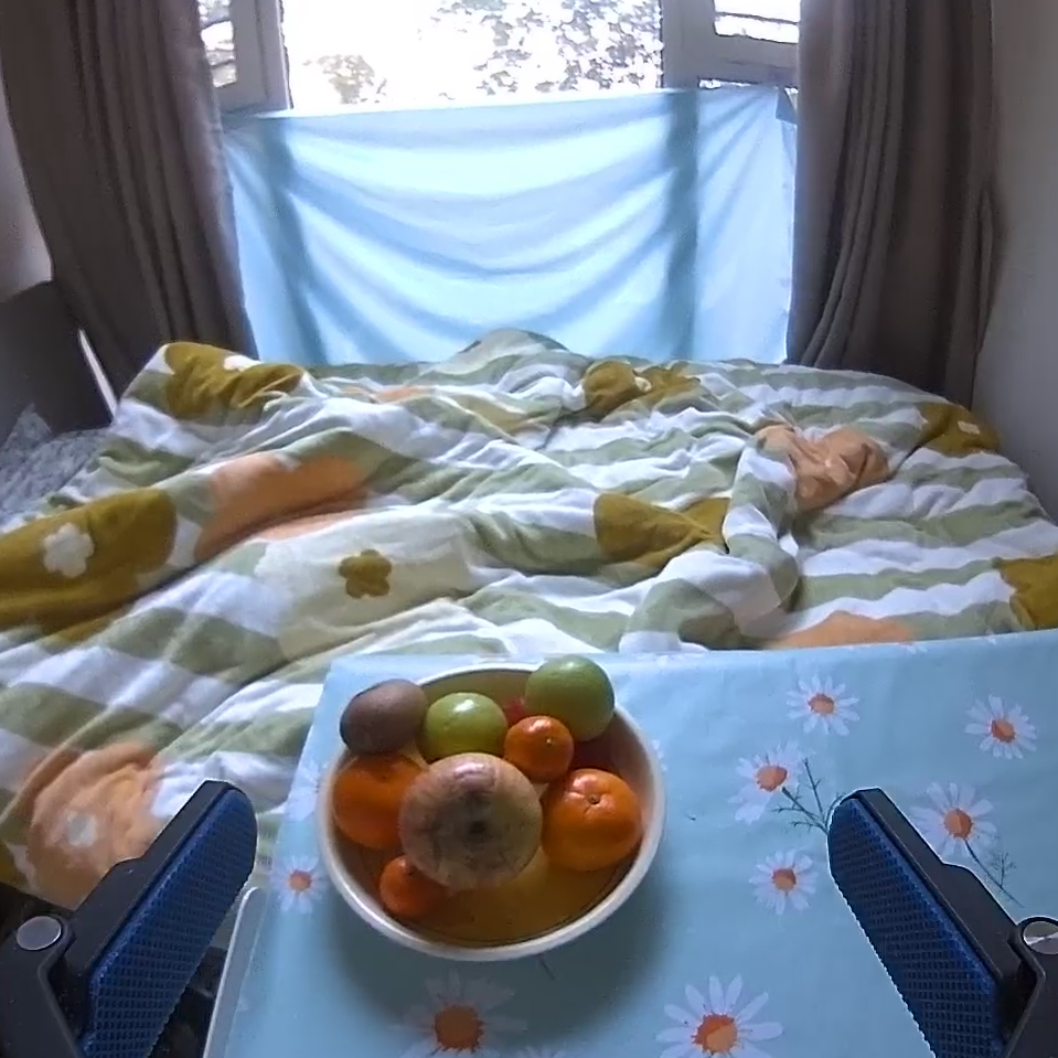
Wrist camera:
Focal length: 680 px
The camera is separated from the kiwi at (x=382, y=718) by 0.37 m.
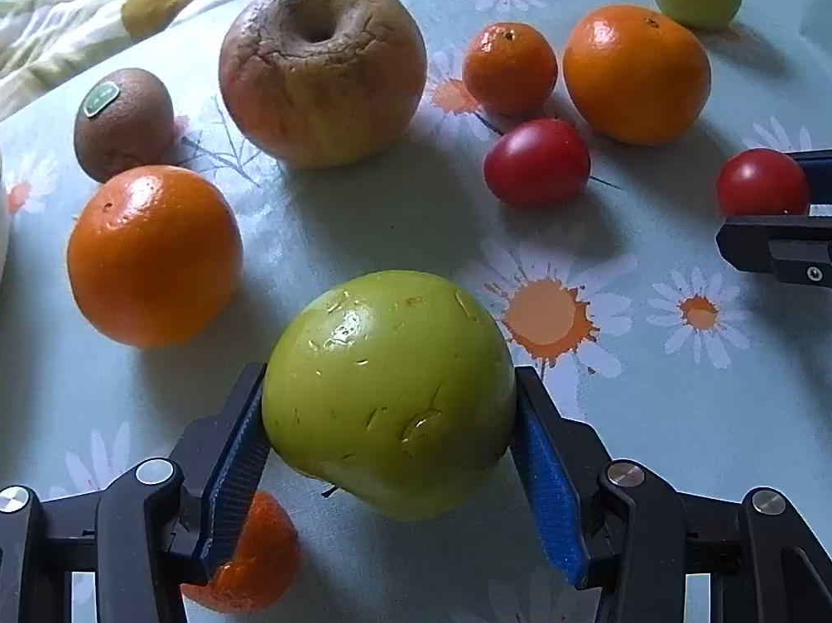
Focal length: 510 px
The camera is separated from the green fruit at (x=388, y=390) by 0.09 m.
